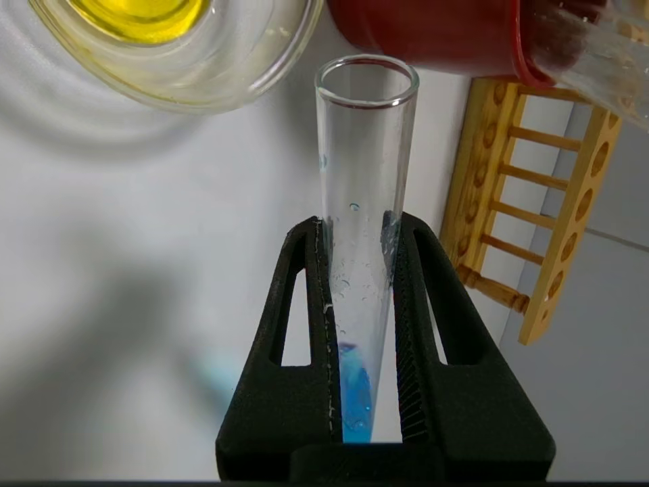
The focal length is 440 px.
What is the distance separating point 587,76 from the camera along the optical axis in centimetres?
13.9

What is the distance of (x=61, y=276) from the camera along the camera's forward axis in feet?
0.504

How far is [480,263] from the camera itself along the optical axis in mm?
383

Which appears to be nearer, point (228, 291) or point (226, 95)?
point (226, 95)

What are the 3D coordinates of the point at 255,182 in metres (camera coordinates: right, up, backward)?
(-0.031, 0.028, -0.200)

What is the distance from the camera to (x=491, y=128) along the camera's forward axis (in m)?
0.313

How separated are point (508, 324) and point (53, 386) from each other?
20.39 inches

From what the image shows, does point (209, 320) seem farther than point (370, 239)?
Yes

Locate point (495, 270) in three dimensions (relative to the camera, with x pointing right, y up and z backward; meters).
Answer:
(0.179, -0.028, -0.461)

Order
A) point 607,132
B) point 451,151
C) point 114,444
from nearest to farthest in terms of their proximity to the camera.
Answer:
point 114,444
point 607,132
point 451,151

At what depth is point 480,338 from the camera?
0.097 meters

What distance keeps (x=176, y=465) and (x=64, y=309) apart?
0.120 meters

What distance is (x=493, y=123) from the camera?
309mm

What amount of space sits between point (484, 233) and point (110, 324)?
0.293m

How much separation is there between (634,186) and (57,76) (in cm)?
48.2

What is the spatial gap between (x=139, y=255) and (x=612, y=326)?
0.490m

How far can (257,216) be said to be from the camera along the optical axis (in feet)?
0.682

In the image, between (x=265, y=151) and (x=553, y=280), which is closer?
(x=265, y=151)

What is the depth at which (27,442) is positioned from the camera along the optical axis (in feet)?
0.544

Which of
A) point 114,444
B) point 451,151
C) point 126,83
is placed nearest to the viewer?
point 126,83

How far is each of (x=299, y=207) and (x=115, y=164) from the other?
0.095 metres

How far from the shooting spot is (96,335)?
171mm

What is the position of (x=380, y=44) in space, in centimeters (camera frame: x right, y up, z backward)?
(2.4, 8.4, -18.6)
